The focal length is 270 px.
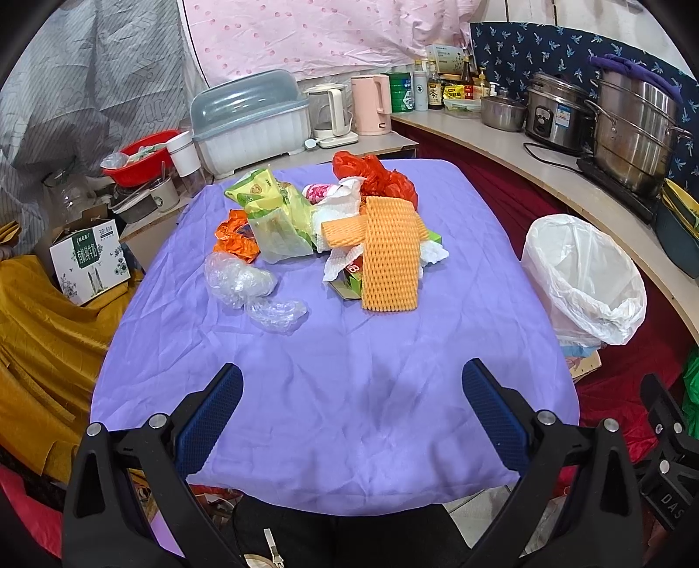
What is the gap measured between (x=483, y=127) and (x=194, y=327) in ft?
3.44

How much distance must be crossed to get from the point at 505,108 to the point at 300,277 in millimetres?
930

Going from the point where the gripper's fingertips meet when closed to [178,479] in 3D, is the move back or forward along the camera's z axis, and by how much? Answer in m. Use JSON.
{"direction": "back", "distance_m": 0.089}

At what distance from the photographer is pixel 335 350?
29.0 centimetres

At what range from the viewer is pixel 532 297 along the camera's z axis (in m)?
0.31

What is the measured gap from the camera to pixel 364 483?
0.19 metres

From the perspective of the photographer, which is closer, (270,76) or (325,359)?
(325,359)

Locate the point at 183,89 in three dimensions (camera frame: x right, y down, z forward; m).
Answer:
(-0.608, -0.703, 0.639)

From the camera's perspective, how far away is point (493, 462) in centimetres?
18.7

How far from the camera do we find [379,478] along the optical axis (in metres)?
0.19

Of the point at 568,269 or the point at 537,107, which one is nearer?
the point at 568,269

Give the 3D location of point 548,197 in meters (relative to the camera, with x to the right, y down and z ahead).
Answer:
(0.468, -0.204, 0.483)

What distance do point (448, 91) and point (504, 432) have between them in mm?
1306

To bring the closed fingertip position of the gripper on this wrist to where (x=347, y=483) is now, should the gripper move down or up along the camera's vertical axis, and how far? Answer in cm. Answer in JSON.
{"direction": "down", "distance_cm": 14.5}

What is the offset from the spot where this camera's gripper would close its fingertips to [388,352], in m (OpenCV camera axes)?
(0.041, 0.040, 0.153)

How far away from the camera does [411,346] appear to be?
0.936ft

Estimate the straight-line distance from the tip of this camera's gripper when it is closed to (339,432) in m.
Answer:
0.14

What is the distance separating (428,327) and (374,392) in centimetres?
9.9

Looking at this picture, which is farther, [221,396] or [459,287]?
[459,287]

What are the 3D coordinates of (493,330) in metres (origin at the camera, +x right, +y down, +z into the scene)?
(0.172, 0.056, 0.288)

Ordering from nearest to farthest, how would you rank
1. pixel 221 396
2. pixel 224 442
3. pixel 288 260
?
pixel 221 396
pixel 224 442
pixel 288 260

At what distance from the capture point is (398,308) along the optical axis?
315mm

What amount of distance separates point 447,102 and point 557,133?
1.510ft

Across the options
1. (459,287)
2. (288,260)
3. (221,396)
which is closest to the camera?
(221,396)

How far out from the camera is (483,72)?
0.83m

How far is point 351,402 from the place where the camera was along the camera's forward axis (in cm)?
24.8

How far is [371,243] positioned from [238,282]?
16.8 cm
